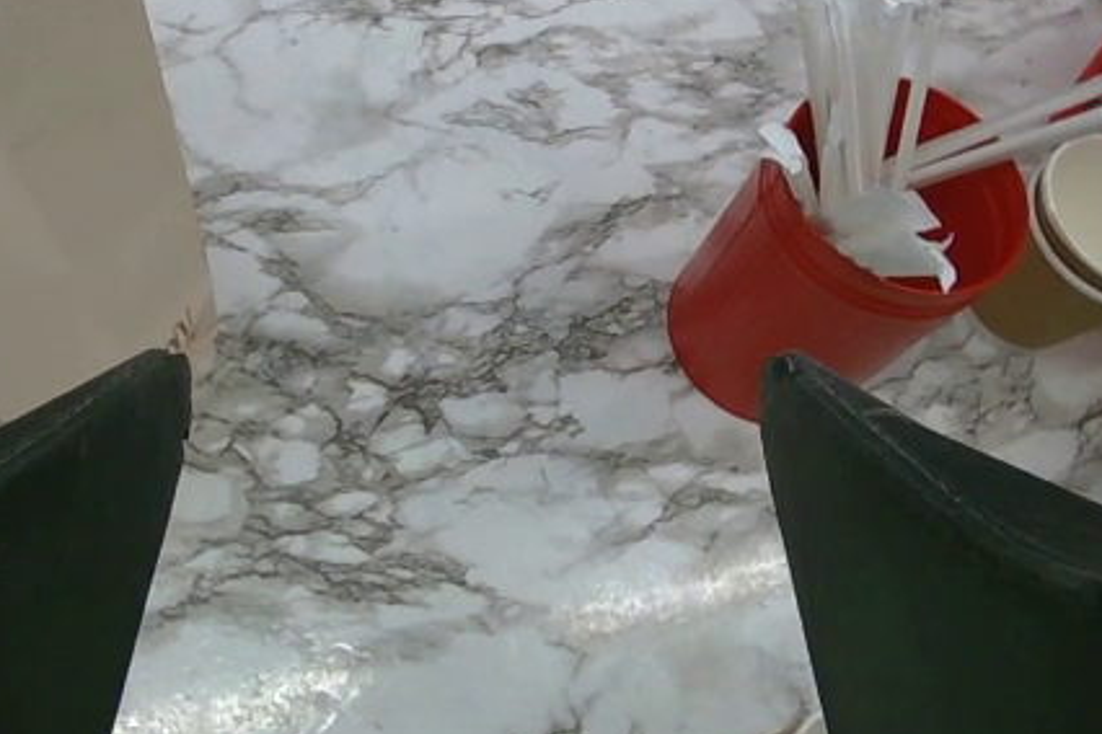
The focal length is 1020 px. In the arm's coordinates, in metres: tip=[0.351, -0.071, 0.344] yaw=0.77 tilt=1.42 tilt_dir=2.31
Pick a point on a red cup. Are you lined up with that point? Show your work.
Red cup: at (761, 290)
Spot straight below the gripper: (372, 682)
Offset right in the image ≈ 0.149 m
Offset up in the image ≈ 0.141 m
Image right, in the arm's axes = (cos(yaw), sin(yaw)) = (cos(0.77), sin(0.77)) = (0.718, 0.696)
Image up, in the arm's axes = (-sin(yaw), cos(yaw)) = (-0.696, 0.718)
Move = offset right × image right + offset up × image up = 0.149 × (0.718, 0.696) + 0.141 × (-0.696, 0.718) = (0.009, 0.205) m
Goal = tip + move = (0.351, -0.071) + (0.009, 0.205) = (0.360, 0.134) m
Length of the move = √(0.009² + 0.205²) = 0.205 m
Lined up (within 0.02 m)? 0.205 ≥ 0.02, so no
